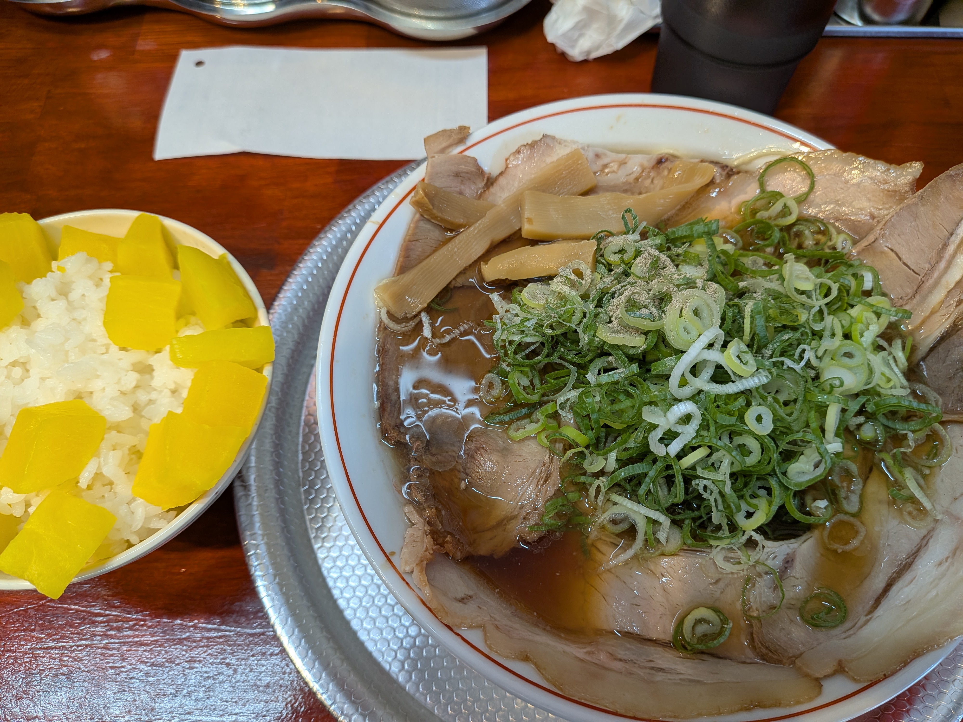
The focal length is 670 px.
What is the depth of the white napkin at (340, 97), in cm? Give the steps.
Edge pixels: (163, 103), (487, 103)
True size ≈ 16.7 cm
Size in the image = 487 - 163 = 324 px
Distance from the camera = focal length × true size / size in the image = 670 × 16.7 / 324 = 34.5 cm
